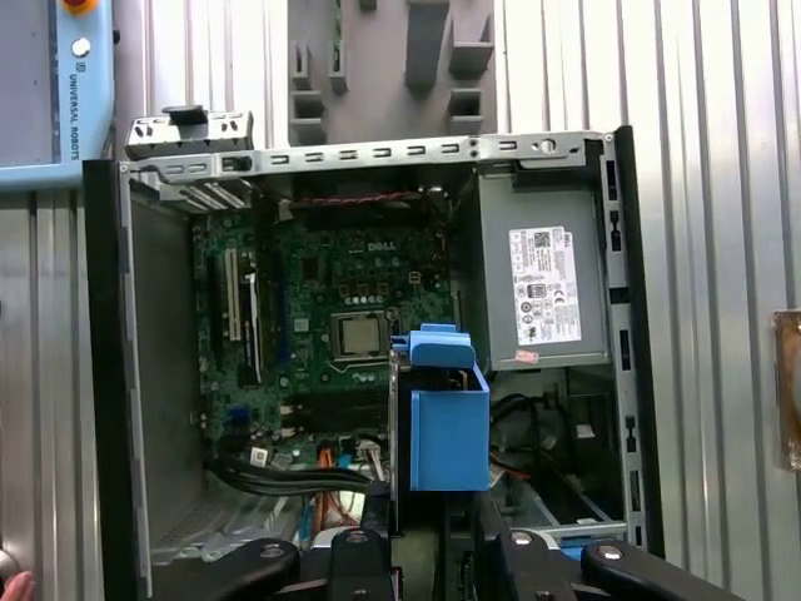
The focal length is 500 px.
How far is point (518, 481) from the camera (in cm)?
43.2
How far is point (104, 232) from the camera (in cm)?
31.5
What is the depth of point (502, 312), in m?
0.331
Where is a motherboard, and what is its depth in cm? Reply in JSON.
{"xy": [304, 303], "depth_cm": 47.0}
